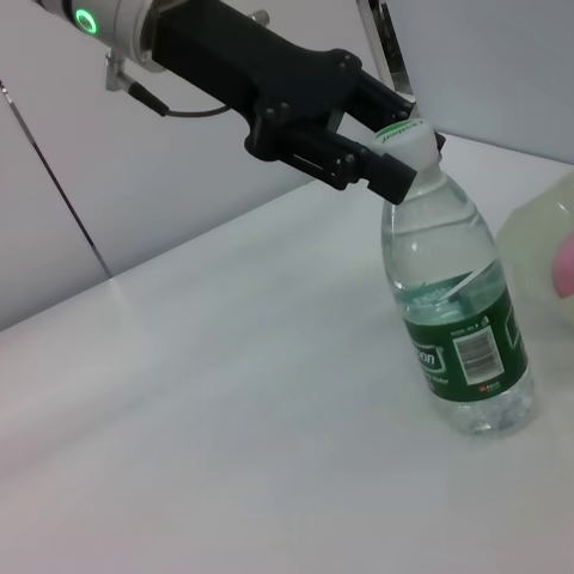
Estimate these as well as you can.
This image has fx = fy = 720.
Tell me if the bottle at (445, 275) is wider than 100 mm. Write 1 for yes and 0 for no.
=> 0
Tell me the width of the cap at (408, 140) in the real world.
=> 30 mm
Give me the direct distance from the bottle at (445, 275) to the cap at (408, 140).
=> 72 mm
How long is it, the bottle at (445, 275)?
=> 183 mm
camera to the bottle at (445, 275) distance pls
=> 370 mm
